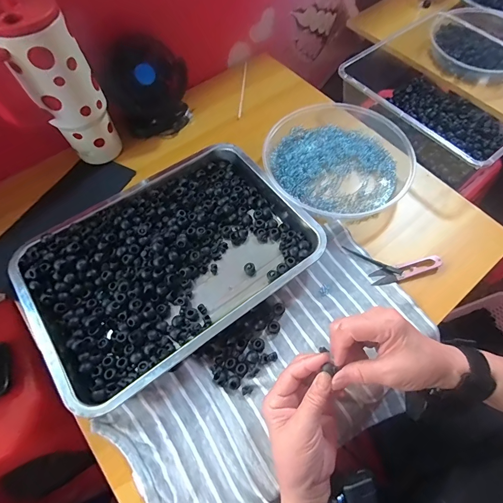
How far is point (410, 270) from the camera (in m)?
0.449
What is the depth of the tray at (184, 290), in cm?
43.8
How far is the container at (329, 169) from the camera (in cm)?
52.5
